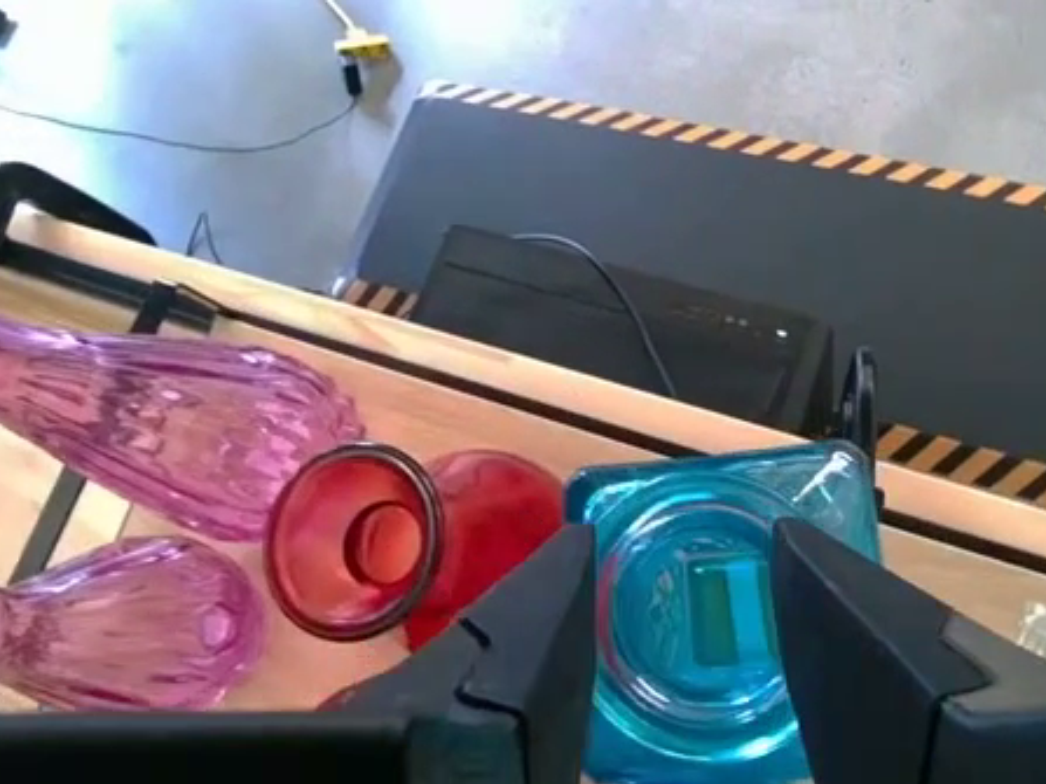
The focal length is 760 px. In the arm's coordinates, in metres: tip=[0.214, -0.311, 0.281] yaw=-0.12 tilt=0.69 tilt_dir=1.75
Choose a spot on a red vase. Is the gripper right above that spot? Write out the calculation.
Red vase: pixel (398, 537)
Going straight down, the gripper lands at: (705, 563)
Gap right in the picture: about -0.078 m
Gap up in the picture: about 0.012 m
Picture right, in the arm's axes = (cos(yaw), sin(yaw)) = (cos(-0.12), sin(-0.12)) = (0.993, -0.120)
Picture up, in the arm's axes = (-sin(yaw), cos(yaw)) = (0.120, 0.993)
Move = gap right * picture right + gap up * picture up = -0.078 * (0.993, -0.120) + 0.012 * (0.120, 0.993) = (-0.076, 0.021) m
Target = tip + move = (0.214, -0.311) + (-0.076, 0.021) = (0.138, -0.290) m
Distance to move = sqrt((-0.076)^2 + 0.021^2) = 0.079 m
Lined up (within 0.02 m)? 0.079 >= 0.02, so no
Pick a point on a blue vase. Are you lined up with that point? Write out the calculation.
Blue vase: pixel (696, 721)
Going straight down, the gripper lands at: (705, 563)
Gap right in the picture: about -0.003 m
Gap up in the picture: about -0.026 m
Picture right, in the arm's axes = (cos(yaw), sin(yaw)) = (cos(-0.12), sin(-0.12)) = (0.993, -0.120)
Picture up, in the arm's axes = (-sin(yaw), cos(yaw)) = (0.120, 0.993)
Move = gap right * picture right + gap up * picture up = -0.003 * (0.993, -0.120) + (-0.026) * (0.120, 0.993) = (-0.006, -0.025) m
Target = tip + move = (0.214, -0.311) + (-0.006, -0.025) = (0.208, -0.336) m
Distance to move = sqrt((-0.006)^2 + (-0.025)^2) = 0.026 m
Lined up (within 0.02 m)? 0.026 >= 0.02, so no
